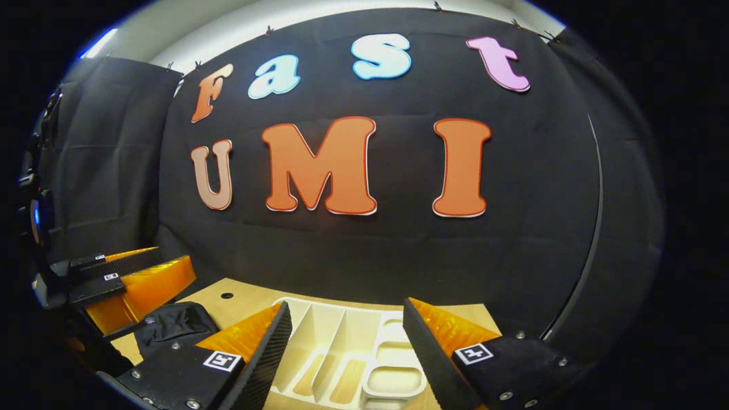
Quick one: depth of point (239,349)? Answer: 6.8 centimetres
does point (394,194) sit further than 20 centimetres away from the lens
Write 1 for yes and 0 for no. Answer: 1
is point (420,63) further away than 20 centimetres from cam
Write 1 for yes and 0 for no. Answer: 1
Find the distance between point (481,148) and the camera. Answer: 50.9 centimetres
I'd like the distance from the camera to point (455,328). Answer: 9.4 centimetres
